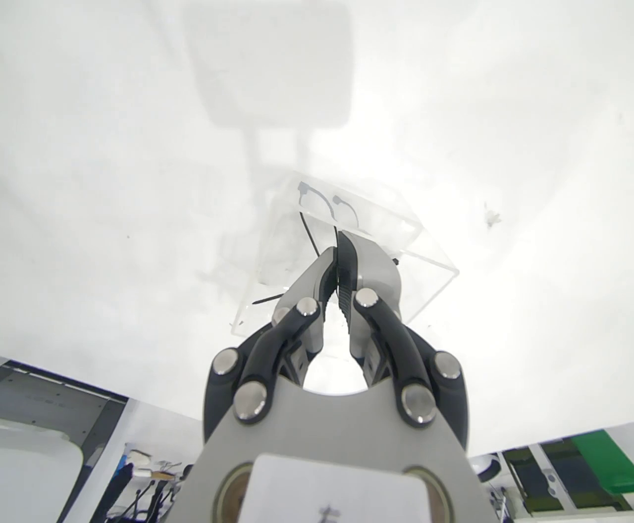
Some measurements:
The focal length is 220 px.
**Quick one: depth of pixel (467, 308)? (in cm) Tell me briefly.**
The range from the camera to pixel (467, 308) is 18.1 cm.

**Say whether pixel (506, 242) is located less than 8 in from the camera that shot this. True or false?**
true

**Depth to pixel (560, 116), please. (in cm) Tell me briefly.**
Pixel (560, 116) has a depth from the camera of 10.5 cm.

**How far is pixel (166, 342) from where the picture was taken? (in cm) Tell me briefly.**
Along the camera's viewing axis, pixel (166, 342) is 20.2 cm out.

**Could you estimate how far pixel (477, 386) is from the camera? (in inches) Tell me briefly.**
Relative to the camera, pixel (477, 386) sits at a depth of 10.0 in.

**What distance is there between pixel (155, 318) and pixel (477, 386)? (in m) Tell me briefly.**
The 3D distance between pixel (155, 318) and pixel (477, 386) comes to 0.336 m.

